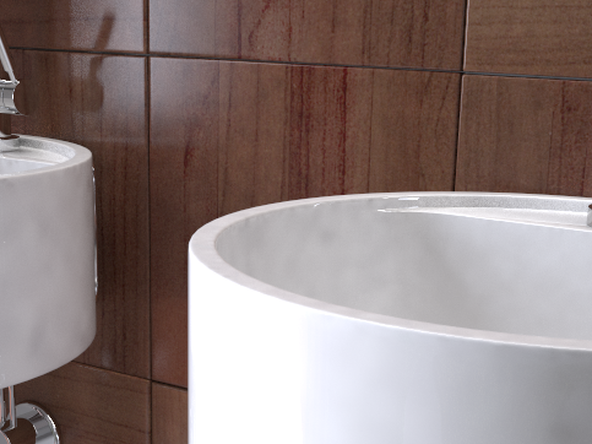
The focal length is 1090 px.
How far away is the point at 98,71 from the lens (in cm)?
106

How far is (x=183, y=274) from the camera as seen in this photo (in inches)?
41.0

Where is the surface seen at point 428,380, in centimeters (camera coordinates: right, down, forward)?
(5, 7, 44)

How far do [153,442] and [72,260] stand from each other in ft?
0.85

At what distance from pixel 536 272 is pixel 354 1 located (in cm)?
28

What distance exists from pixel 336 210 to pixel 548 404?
36 cm

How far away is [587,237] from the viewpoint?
74cm

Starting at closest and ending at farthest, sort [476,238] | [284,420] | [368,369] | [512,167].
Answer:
[368,369]
[284,420]
[476,238]
[512,167]

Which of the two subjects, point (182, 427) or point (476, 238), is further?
point (182, 427)

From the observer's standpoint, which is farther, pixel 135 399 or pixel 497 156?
pixel 135 399

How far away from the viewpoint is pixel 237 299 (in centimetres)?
51

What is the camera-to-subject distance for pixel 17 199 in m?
0.85

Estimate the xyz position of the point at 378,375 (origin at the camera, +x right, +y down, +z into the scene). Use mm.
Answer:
(35, 65, 455)

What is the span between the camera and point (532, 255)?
764mm

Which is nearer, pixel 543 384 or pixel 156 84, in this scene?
pixel 543 384

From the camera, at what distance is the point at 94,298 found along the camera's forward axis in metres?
1.00

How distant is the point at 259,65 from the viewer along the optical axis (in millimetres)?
962

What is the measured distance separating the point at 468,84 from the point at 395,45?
7cm

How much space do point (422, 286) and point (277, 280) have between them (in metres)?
0.13

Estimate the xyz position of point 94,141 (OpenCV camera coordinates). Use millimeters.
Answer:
(-196, -78, 1077)

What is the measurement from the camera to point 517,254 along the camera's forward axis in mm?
770

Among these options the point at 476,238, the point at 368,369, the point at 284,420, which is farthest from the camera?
the point at 476,238

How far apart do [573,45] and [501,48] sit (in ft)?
0.18
